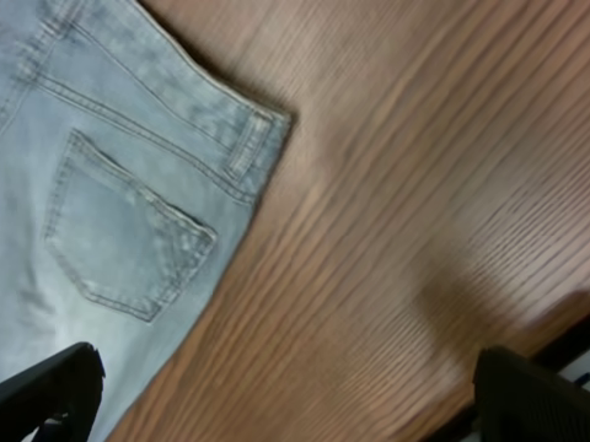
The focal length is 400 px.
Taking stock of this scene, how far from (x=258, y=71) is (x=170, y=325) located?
21.9 cm

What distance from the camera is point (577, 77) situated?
0.763 ft

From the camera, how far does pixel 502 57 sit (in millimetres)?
236

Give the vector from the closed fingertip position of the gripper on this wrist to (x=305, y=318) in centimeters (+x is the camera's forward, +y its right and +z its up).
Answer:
(22.0, 1.0, -4.2)

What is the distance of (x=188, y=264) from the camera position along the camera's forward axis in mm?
315

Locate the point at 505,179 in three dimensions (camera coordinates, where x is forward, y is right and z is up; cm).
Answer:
(25.7, 13.5, 2.6)

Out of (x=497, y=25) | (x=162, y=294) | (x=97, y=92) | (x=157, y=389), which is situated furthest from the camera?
(x=157, y=389)

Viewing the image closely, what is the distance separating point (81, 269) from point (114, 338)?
0.227ft

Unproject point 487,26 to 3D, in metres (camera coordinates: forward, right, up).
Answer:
(0.232, 0.112, 0.113)

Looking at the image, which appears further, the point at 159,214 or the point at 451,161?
the point at 159,214

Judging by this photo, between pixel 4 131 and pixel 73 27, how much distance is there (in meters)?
0.105

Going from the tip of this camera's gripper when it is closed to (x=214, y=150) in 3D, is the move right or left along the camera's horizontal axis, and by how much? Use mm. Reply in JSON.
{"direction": "left", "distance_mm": 55}

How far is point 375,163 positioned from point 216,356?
210 millimetres

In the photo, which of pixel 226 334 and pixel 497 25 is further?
pixel 226 334

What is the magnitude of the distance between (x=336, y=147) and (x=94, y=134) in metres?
0.181

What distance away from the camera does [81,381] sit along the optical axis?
0.282 feet

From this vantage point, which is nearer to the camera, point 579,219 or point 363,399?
point 579,219

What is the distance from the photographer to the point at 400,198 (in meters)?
0.272

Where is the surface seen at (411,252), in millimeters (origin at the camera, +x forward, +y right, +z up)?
(283, 82, -22)

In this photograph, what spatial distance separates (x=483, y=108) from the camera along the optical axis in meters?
0.246

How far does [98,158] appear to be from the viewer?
300mm

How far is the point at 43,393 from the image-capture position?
0.238ft

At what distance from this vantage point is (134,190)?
304 millimetres

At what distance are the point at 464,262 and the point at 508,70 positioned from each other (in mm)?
126

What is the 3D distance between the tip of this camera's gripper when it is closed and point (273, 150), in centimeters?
20.0

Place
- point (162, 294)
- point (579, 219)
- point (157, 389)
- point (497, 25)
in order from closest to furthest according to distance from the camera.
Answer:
1. point (497, 25)
2. point (579, 219)
3. point (162, 294)
4. point (157, 389)

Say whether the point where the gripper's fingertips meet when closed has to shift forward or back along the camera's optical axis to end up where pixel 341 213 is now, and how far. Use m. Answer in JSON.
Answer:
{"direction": "forward", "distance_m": 0.187}
